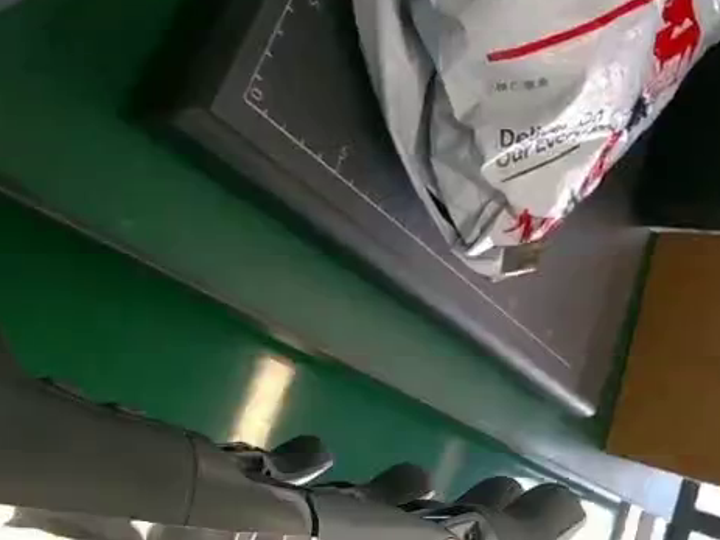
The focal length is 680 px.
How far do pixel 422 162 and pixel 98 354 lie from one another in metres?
0.157

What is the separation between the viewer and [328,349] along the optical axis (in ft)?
1.126

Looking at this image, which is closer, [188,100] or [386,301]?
[188,100]

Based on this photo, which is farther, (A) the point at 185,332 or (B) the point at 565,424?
(B) the point at 565,424

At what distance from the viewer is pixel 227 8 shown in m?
0.259

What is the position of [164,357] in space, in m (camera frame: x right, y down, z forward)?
(-0.086, 0.039, 0.303)

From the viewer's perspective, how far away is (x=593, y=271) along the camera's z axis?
45.6cm

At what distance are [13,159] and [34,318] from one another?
63 millimetres

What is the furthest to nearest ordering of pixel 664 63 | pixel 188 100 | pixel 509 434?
pixel 509 434 → pixel 664 63 → pixel 188 100

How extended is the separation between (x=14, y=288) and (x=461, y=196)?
0.178m

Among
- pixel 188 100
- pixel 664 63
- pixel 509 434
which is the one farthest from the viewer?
pixel 509 434

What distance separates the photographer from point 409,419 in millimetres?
429

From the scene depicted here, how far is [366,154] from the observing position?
0.297 metres

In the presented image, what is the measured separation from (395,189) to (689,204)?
0.872 ft

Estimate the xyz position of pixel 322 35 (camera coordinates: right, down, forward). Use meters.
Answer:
(-0.014, -0.093, 0.273)

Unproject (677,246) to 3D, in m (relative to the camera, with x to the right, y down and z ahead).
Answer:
(0.294, -0.022, 0.604)

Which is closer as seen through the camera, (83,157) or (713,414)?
(83,157)

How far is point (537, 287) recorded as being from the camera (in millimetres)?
406

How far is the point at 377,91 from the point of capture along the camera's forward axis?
283 millimetres

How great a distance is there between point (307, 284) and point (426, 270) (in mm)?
59

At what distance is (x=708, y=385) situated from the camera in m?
0.546

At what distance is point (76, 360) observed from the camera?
277 millimetres

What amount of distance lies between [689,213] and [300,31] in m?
0.335
